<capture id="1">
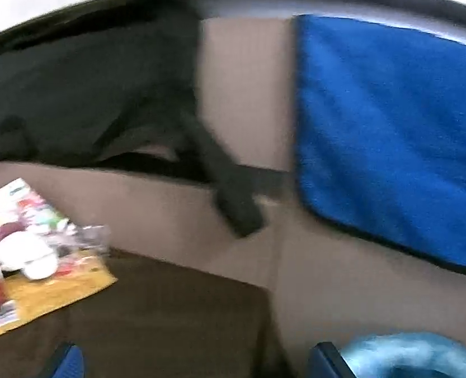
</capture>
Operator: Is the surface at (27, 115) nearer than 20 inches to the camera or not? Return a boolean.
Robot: True
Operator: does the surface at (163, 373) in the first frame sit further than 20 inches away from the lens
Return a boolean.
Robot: False
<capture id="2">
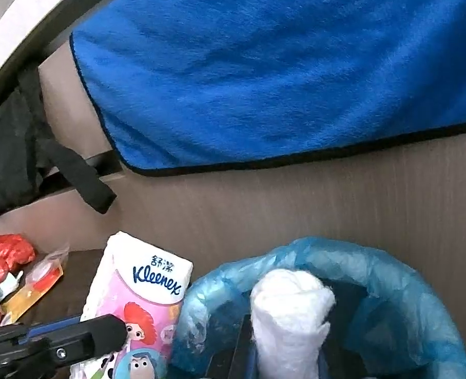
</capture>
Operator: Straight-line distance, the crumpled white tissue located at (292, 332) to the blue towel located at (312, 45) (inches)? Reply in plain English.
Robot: In the real scene, the crumpled white tissue located at (292, 332) and the blue towel located at (312, 45) are separated by 6.6 inches, point to point.
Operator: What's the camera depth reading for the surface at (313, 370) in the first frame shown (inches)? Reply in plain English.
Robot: The surface at (313, 370) in the first frame shown is at a depth of 3.9 inches.
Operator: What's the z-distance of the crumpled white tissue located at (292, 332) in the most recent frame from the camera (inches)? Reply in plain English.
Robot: Relative to the camera, the crumpled white tissue located at (292, 332) in the most recent frame sits at a depth of 3.5 inches.
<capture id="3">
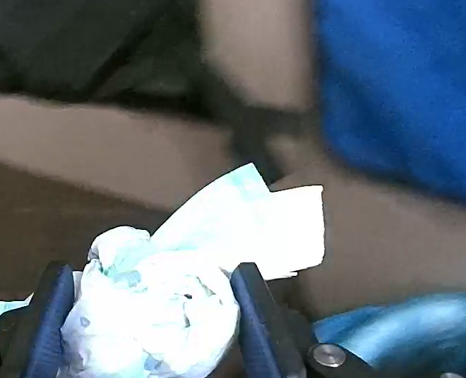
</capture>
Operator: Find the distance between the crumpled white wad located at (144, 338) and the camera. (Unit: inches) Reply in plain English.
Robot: Judging by eye, the crumpled white wad located at (144, 338) is 3.8 inches from the camera.
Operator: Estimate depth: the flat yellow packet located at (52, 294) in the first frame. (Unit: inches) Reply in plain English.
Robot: The scene depth at the flat yellow packet located at (52, 294) in the first frame is 11.7 inches.
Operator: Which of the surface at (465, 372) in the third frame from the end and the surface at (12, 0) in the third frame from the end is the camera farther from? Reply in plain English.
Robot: Of the surface at (465, 372) in the third frame from the end and the surface at (12, 0) in the third frame from the end, the one sitting further away is the surface at (12, 0) in the third frame from the end.
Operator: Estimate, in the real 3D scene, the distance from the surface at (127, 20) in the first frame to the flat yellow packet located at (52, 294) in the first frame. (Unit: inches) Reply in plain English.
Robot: In the real scene, the surface at (127, 20) in the first frame and the flat yellow packet located at (52, 294) in the first frame are separated by 11.1 inches, point to point.
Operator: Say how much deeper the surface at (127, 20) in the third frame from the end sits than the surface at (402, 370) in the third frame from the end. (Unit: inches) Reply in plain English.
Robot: Relative to the camera, the surface at (127, 20) in the third frame from the end is deeper than the surface at (402, 370) in the third frame from the end by 1.8 inches.
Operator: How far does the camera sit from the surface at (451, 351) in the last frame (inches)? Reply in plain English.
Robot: The distance between the lens and the surface at (451, 351) in the last frame is 11.9 inches.
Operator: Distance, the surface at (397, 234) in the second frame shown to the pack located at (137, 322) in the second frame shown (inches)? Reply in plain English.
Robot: The vector from the surface at (397, 234) in the second frame shown to the pack located at (137, 322) in the second frame shown has a length of 8.1 inches.
